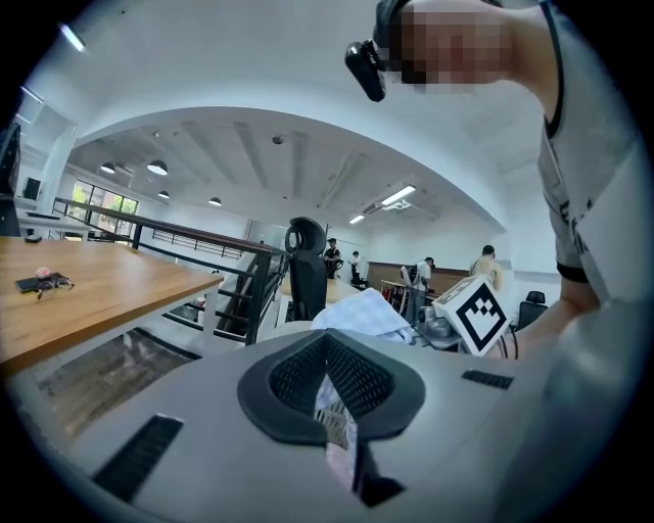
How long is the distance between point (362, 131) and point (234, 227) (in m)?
5.749

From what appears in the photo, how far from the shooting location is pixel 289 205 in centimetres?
590.0

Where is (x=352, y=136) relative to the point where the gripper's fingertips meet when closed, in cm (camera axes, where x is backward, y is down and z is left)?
(-105.2, -114.3, -23.5)

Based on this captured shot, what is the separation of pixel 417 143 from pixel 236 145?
433.7cm

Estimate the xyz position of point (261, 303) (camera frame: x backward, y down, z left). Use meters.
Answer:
(-1.115, 0.360, 0.495)

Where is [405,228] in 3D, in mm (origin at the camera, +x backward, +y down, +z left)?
(-4679, -962, -2633)

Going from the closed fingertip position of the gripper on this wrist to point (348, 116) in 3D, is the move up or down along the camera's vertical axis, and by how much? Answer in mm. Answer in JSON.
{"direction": "up", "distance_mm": 1342}

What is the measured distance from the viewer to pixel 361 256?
19.327 feet

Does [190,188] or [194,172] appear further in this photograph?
[190,188]

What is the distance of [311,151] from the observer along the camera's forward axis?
334.9cm

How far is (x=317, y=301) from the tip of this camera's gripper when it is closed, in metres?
0.443

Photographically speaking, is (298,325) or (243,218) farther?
(243,218)

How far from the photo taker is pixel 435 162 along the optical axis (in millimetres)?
1291

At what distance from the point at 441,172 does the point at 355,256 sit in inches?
177.24

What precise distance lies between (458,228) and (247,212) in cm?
678.4

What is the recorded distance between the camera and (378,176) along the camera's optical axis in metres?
3.562

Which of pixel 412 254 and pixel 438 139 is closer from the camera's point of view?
pixel 438 139

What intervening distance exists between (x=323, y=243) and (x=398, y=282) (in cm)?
453.0

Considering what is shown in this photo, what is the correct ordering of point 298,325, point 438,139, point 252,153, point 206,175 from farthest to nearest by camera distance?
point 206,175 > point 252,153 > point 438,139 > point 298,325

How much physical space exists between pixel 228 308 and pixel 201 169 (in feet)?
16.631

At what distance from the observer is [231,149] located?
345.2cm

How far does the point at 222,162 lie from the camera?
4.072 m

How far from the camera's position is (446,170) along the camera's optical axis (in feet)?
4.331

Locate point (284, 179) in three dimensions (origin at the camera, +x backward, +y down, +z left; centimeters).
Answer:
(-491.7, -272.2, 140.1)

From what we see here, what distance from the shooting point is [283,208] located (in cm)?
585.0

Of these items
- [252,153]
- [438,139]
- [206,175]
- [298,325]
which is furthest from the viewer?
[206,175]

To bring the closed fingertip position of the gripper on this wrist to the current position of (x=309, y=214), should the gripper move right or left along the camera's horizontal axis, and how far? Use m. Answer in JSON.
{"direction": "left", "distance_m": 0.650}
